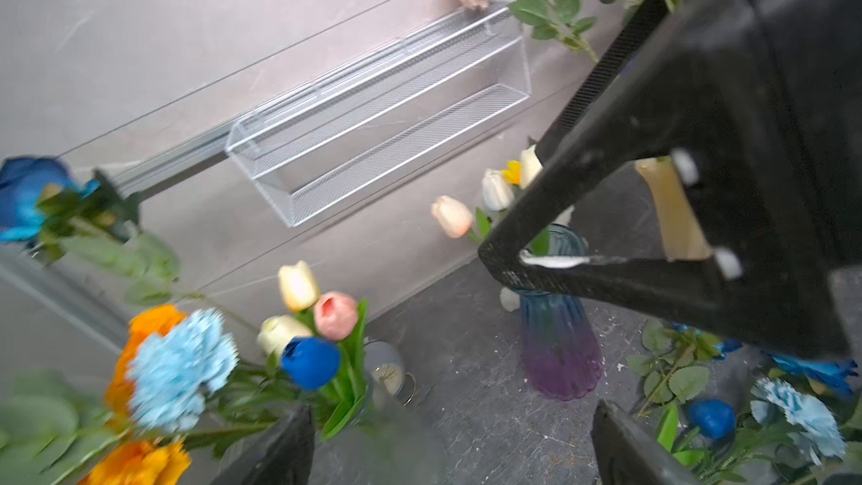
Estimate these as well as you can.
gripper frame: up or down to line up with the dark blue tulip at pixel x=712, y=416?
Down
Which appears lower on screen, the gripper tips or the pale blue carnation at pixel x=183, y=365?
The gripper tips
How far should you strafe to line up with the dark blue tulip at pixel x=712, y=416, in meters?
Right by 0.287 m
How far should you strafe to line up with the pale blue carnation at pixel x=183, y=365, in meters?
Left by 0.169 m
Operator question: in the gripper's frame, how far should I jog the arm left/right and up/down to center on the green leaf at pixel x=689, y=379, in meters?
Right by 0.291 m, then down by 0.238 m
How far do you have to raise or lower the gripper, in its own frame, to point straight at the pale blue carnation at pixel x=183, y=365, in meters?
Down by 0.071 m
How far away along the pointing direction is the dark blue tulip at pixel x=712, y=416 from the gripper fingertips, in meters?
0.178 m
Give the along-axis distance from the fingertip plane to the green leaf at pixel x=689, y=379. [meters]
0.225 m
